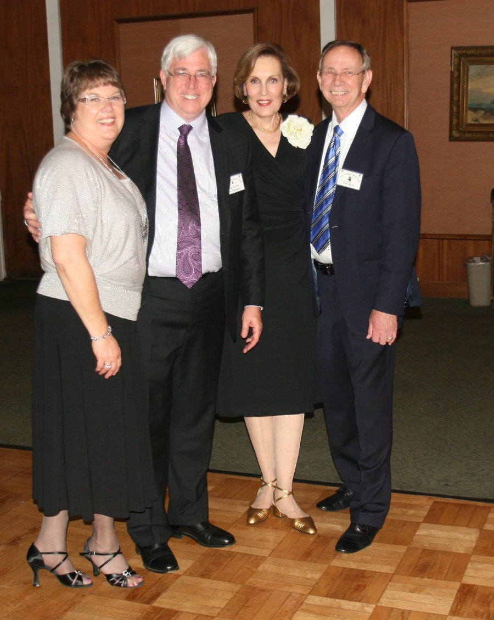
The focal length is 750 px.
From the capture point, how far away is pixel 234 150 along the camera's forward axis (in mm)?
2762

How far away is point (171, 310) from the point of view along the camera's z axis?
8.68ft

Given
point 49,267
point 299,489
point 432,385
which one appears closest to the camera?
point 49,267

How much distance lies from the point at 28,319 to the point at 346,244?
203 inches

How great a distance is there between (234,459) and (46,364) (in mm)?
1684

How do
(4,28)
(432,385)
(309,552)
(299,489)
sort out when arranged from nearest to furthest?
(309,552)
(299,489)
(432,385)
(4,28)

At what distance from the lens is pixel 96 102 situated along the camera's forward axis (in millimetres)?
2332

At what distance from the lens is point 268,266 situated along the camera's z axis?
9.67 feet

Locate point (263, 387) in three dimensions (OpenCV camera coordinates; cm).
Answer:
(7, 31, 304)

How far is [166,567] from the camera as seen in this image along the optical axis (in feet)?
8.89

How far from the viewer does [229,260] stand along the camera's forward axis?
2.76 metres

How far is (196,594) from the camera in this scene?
256 cm

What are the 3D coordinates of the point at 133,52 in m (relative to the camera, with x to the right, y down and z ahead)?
(-1.28, -2.90, 8.48)

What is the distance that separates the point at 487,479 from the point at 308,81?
217 inches

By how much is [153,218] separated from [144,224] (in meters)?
0.10

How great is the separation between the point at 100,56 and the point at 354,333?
269 inches

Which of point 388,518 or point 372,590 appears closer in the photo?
point 372,590

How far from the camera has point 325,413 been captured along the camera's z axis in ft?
10.2

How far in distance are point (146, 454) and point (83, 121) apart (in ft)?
3.65

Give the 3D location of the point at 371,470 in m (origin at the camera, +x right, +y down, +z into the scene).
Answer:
(0.48, 0.62, 2.91)

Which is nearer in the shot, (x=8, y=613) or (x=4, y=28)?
(x=8, y=613)

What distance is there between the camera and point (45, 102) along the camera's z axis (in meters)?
8.92

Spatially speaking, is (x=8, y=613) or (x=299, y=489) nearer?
(x=8, y=613)
